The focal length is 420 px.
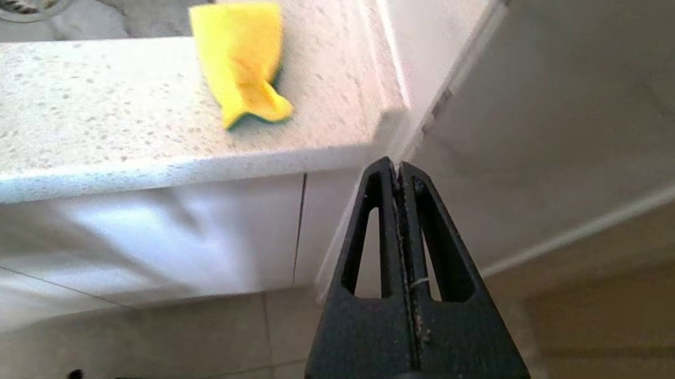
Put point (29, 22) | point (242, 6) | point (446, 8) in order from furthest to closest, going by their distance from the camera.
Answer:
point (29, 22) > point (242, 6) > point (446, 8)

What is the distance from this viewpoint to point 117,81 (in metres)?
0.267

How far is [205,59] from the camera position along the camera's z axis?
26.2cm

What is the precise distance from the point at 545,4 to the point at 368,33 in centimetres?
14.3

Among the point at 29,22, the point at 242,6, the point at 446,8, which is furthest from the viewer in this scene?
the point at 29,22

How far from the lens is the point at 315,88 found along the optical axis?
28.1cm

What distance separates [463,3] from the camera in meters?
0.188

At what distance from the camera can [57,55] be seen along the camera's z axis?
0.888ft

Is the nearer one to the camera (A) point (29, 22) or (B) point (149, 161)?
(B) point (149, 161)

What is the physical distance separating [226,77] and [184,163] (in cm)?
5.8

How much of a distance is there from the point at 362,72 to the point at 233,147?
0.101m

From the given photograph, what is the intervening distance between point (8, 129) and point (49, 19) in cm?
40.5

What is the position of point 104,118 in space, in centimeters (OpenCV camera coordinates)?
(-14.1, -4.3, 25.6)

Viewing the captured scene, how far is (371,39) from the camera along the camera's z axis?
11.12 inches

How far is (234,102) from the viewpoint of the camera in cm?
24.9

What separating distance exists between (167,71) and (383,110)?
14.3 centimetres

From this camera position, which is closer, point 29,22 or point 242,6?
point 242,6

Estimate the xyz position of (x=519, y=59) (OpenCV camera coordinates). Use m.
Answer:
(0.087, -0.062, 0.194)

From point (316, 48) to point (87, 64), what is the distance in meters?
0.149

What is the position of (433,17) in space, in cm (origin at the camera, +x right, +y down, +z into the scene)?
(5.1, -9.2, 21.9)

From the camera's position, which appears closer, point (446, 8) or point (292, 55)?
point (446, 8)

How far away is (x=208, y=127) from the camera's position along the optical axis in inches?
10.34

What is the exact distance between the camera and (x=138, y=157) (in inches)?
9.79
